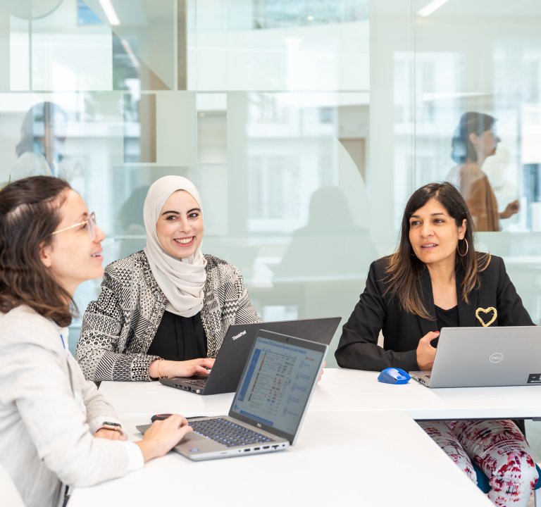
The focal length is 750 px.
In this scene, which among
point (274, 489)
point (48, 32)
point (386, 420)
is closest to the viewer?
point (274, 489)

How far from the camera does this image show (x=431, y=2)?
4523 millimetres

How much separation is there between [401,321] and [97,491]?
1665 millimetres

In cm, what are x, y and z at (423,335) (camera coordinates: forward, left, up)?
(286, -58, -31)

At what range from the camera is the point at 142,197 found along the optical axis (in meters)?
4.42

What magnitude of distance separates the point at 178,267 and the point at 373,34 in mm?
2360

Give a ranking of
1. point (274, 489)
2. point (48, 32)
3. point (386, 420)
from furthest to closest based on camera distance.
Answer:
1. point (48, 32)
2. point (386, 420)
3. point (274, 489)

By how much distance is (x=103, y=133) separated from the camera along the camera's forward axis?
441 cm

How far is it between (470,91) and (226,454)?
3.46 metres

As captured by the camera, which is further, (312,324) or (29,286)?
(312,324)

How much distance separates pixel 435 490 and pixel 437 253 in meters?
1.52

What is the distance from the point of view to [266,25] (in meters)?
4.48

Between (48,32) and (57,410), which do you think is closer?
(57,410)

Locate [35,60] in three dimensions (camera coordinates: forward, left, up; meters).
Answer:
(4.37, 1.37, 1.12)

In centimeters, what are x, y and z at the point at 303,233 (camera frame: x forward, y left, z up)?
(452, -20, 12)

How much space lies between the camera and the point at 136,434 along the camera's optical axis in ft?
6.04

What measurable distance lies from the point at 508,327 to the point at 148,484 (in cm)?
122

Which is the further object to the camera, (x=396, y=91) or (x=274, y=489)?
(x=396, y=91)

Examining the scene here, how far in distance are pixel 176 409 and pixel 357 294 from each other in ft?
8.57

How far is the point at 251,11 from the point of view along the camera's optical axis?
4473mm

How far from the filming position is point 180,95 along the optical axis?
4.42 metres

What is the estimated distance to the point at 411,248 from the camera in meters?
2.98

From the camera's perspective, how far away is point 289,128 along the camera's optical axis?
14.8ft
